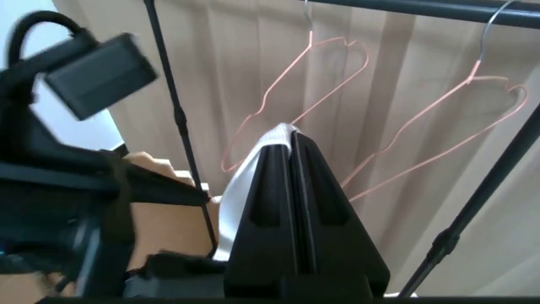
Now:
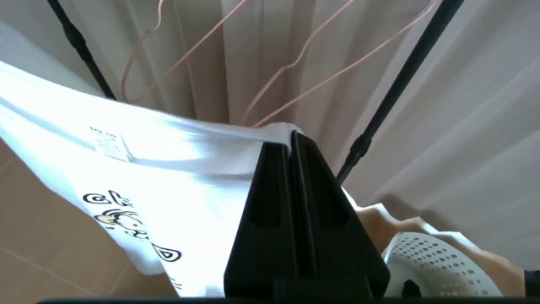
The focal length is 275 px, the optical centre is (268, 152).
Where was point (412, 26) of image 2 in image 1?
[498, 123]
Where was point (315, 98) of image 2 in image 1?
[386, 188]
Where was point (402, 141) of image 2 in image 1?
[491, 246]
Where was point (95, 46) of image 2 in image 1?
[187, 125]
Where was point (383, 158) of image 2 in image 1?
[466, 263]
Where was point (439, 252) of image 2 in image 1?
out of view
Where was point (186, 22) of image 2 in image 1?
[269, 111]
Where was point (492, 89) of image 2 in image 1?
out of view
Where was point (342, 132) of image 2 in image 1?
[416, 226]
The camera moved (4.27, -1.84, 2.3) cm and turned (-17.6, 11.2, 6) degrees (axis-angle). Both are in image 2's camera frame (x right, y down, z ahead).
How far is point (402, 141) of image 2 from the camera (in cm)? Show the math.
In image 1: (491, 246)
Lens distortion: small
Corrected for the turn = (491, 246) rotated by (17.6, -11.2, -6) degrees = (410, 135)
Parallax in x = 410 − 402 = 8 px, too small to triangulate
Estimated depth ≈ 89.9 cm
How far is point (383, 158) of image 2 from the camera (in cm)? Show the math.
In image 1: (466, 263)
Lens distortion: small
Corrected for the turn = (466, 263) rotated by (17.6, -11.2, -6) degrees = (390, 152)
Parallax in x = 390 − 383 = 7 px, too small to triangulate
Estimated depth ≈ 102.1 cm
